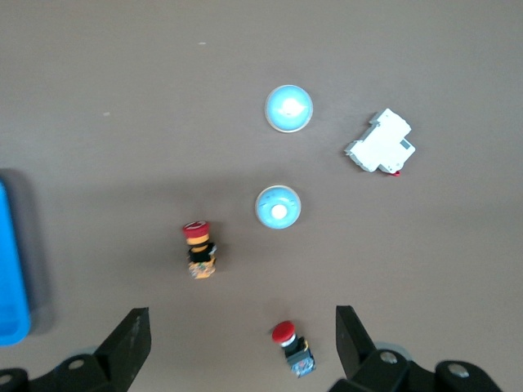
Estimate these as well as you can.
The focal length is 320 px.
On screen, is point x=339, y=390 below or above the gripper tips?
Below.

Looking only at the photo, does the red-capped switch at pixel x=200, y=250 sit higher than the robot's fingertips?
Yes.

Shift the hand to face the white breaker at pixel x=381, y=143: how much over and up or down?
Right: 168 millimetres / up: 101 millimetres.

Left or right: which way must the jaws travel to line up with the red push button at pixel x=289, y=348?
Right.

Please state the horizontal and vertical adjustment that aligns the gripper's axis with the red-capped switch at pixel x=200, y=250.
Left: 76 millimetres / down: 49 millimetres.

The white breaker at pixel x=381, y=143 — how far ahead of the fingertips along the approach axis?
~263 millimetres.

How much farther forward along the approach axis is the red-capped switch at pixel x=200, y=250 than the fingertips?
~286 millimetres.

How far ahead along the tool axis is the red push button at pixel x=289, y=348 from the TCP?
~288 millimetres.

